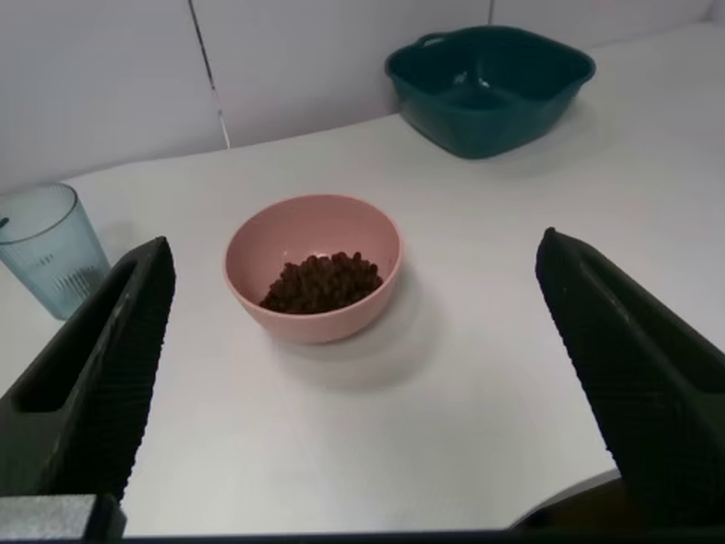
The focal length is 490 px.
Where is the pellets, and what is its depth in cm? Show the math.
Position in the image: (322, 283)
Edge pixels: (269, 289), (380, 277)
Span in pixels = √((380 − 269)² + (289 − 277)²) = 112 px
Real span ≈ 10.0 cm
Depth = focal length × real span ÷ span in pixels = 490 × 10.0 ÷ 112 = 43.8 cm
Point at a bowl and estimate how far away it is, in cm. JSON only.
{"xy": [274, 241], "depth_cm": 45.3}
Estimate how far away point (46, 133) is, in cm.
61.7
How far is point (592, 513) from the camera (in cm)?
30.9
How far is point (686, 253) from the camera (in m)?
0.442
